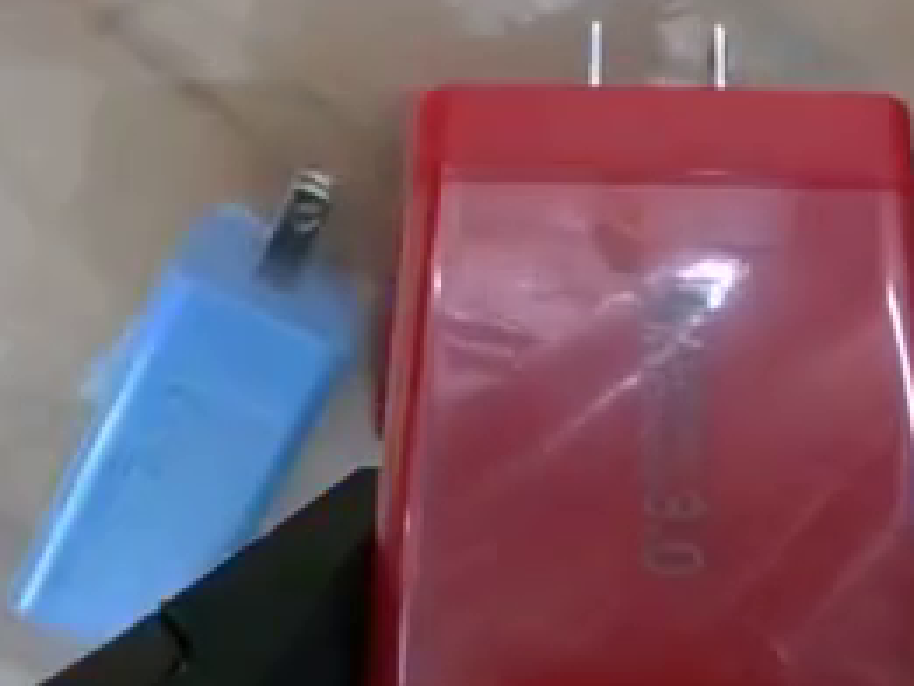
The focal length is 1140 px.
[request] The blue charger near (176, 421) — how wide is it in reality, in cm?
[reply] 2.9 centimeters.
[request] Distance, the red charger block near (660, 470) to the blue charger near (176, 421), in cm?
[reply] 8.9 centimeters.
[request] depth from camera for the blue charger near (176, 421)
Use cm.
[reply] 15.5 centimeters.
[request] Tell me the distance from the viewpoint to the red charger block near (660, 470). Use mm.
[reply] 89 millimeters.
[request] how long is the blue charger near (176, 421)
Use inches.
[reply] 3.3 inches.
